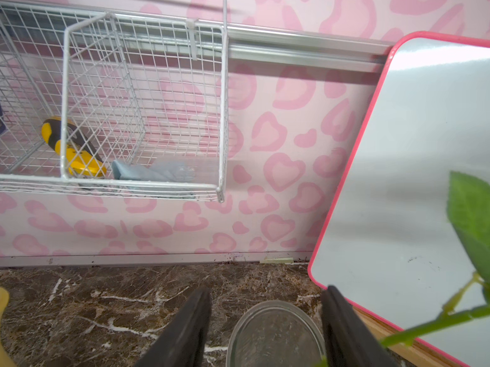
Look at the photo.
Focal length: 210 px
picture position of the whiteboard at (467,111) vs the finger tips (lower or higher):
higher
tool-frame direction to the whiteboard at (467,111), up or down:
up
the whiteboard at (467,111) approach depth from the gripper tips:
173 millimetres
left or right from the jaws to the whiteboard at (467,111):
right
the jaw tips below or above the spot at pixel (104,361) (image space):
above
